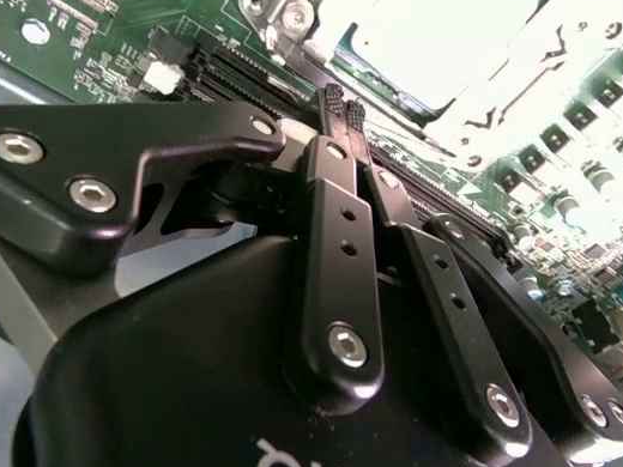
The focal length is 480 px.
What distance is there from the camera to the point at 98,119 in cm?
8.8

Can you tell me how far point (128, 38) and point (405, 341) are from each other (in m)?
0.124

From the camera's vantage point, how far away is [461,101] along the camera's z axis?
153 mm

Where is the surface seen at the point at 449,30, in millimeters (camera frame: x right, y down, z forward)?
(40, -59, 138)

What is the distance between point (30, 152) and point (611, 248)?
0.700 ft

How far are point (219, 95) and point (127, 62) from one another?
3.1 centimetres

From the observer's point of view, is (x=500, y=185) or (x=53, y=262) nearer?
(x=53, y=262)

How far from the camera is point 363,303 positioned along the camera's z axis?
8.1 cm

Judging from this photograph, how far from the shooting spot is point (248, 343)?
0.072 metres

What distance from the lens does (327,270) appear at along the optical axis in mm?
83

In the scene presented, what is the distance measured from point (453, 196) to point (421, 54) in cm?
6.2

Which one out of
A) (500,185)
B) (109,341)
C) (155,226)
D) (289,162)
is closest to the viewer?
(109,341)

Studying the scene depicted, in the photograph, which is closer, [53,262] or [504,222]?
[53,262]

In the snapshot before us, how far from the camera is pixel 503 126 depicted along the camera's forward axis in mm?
162

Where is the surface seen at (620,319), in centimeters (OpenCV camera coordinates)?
(14.0, 3.9, 21.9)

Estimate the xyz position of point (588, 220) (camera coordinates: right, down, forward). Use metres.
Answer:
(0.110, -0.005, 0.192)

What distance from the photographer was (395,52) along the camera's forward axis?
5.58 inches

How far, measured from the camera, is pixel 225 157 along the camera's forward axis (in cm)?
10.7

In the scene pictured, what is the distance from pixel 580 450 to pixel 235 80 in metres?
0.133

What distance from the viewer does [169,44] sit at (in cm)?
13.0

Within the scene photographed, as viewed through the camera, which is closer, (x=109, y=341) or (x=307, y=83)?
(x=109, y=341)

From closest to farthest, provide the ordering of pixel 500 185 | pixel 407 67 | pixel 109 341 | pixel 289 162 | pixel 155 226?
1. pixel 109 341
2. pixel 155 226
3. pixel 289 162
4. pixel 407 67
5. pixel 500 185

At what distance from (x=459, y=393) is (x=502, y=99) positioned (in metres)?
0.110
